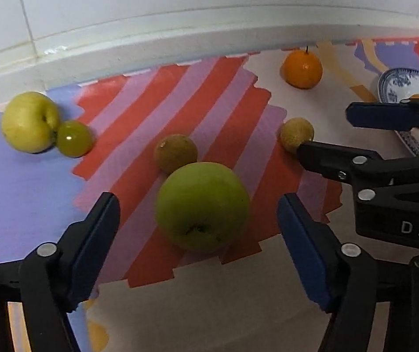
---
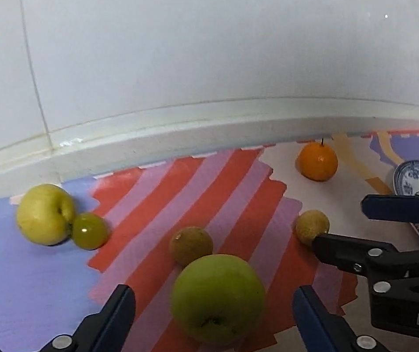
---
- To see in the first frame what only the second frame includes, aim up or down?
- Up
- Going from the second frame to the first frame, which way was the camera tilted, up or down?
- Down
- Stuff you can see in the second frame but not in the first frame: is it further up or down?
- Up
